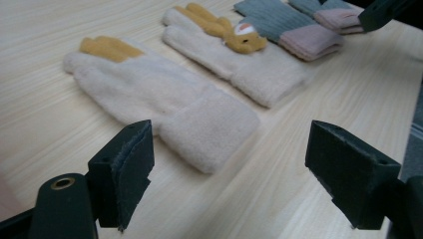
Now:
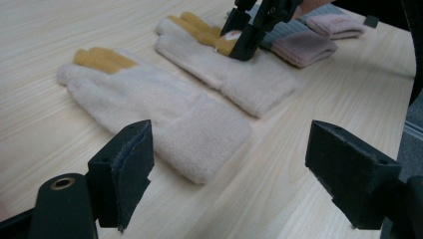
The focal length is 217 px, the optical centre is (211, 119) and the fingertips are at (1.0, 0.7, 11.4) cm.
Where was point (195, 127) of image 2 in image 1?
[203, 117]
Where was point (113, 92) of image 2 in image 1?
[120, 80]
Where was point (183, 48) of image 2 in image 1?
[191, 38]
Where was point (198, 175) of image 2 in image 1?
[206, 165]
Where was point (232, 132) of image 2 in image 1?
[241, 123]
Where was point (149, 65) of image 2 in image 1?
[156, 55]
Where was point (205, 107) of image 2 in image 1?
[212, 97]
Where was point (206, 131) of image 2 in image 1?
[214, 121]
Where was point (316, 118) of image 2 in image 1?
[323, 112]
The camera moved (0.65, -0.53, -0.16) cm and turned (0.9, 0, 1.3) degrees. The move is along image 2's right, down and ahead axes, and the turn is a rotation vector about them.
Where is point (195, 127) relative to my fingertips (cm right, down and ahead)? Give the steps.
Same point in image 1: (203, 117)
Lens distortion: small
Without the rotation = (203, 117) rotated by (-0.9, 0, -1.3) degrees = (203, 121)
Parallax in x = 203 − 195 = 8 px, too small to triangulate
Estimated depth ≈ 17.2 cm
Right of the camera = (x − centre x) × depth ÷ focal length = (195 − 211) × 17.2 ÷ 217 = -1.3 cm
Down from the camera = (y − centre y) × depth ÷ focal length = (127 − 119) × 17.2 ÷ 217 = 0.6 cm
From the fingertips = (right, down, depth) − fingertips = (-1.3, 0.6, 17.2) − (1.0, 0.7, 11.4) = (-2.3, -0.1, 5.8) cm
Between the fingers? no
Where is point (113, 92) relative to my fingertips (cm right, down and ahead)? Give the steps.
Same point in image 1: (120, 80)
Lens distortion: small
Without the rotation = (120, 80) rotated by (-0.9, 0, -1.3) degrees = (119, 86)
Parallax in x = 119 − 113 = 6 px, too small to triangulate
Estimated depth ≈ 20.0 cm
Right of the camera = (x − centre x) × depth ÷ focal length = (113 − 211) × 20.0 ÷ 217 = -9.0 cm
Down from the camera = (y − centre y) × depth ÷ focal length = (92 − 119) × 20.0 ÷ 217 = -2.5 cm
From the fingertips = (right, down, depth) − fingertips = (-9.0, -2.5, 20.0) − (1.0, 0.7, 11.4) = (-10.0, -3.2, 8.6) cm
Between the fingers? no
